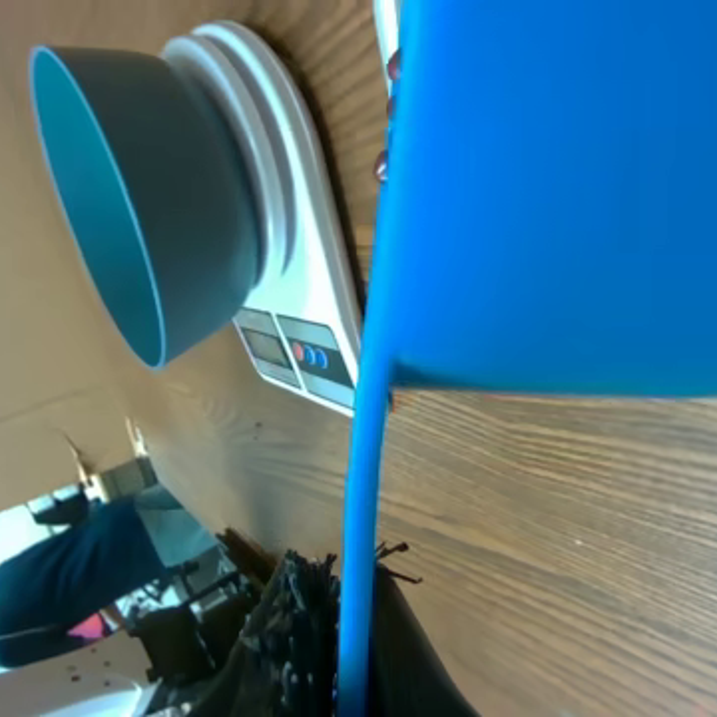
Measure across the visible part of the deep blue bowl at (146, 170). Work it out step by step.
Real size ≈ 13.9 cm
Edges: (102, 51), (209, 336)
Size in pixels = √((209 - 102)² + (336 - 51)²) = 304 px
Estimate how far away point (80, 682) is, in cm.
55.1
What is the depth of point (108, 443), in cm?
116.8
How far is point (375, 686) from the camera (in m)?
0.06
